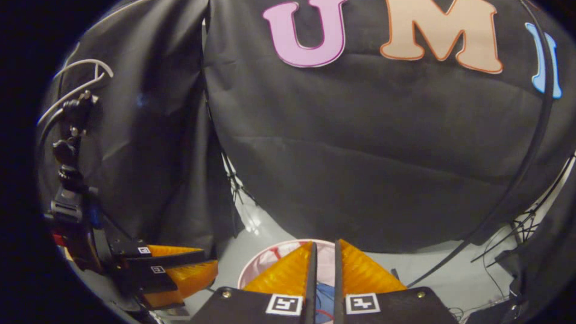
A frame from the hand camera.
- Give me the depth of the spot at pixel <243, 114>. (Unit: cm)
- 74.0 centimetres.
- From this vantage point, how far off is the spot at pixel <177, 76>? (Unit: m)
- It's about 0.619 metres away.
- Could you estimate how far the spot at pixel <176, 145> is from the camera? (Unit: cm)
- It's 74.8 centimetres away.
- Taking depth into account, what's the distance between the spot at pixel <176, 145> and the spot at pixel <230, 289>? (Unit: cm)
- I get 84.1 centimetres.
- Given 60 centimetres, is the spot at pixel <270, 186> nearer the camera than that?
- no
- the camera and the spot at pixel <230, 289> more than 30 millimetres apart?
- yes
